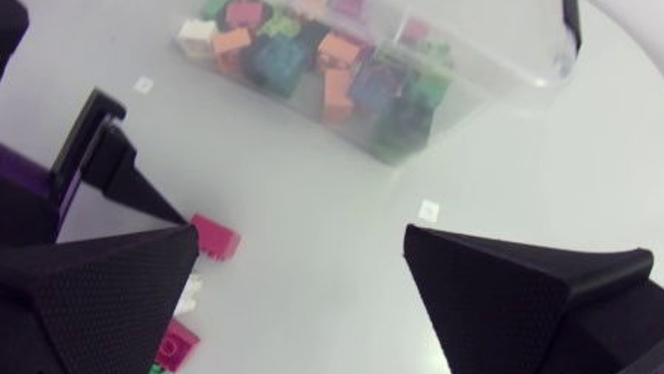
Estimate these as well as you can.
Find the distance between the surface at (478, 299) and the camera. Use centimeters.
It's about 6.8 centimeters away.
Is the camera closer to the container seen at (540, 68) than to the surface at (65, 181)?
yes
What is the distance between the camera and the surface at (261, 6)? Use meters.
Roughly 0.151 meters.
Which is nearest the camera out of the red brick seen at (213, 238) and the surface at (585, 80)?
The red brick seen at (213, 238) is closer.
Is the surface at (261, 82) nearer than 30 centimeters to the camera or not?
yes
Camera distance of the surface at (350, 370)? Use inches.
About 9.1 inches.
